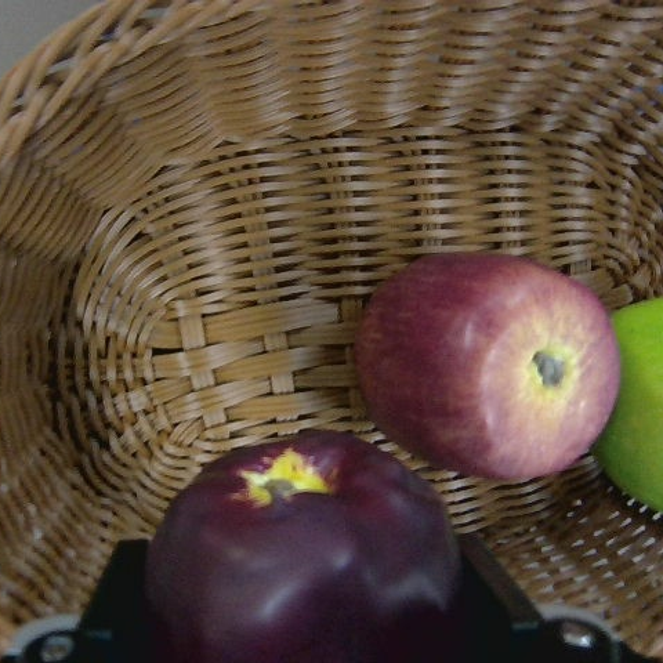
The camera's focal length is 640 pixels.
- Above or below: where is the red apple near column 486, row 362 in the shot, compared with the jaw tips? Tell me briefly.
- In the shot, the red apple near column 486, row 362 is above the jaw tips.
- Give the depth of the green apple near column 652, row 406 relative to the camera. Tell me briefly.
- Estimated at 21.4 cm.
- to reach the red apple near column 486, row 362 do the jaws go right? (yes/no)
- Yes
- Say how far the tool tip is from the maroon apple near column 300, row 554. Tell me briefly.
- I'd put it at 3.7 cm.
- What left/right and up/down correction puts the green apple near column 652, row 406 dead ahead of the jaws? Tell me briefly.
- Slide 12.3 cm right and 2.6 cm up.
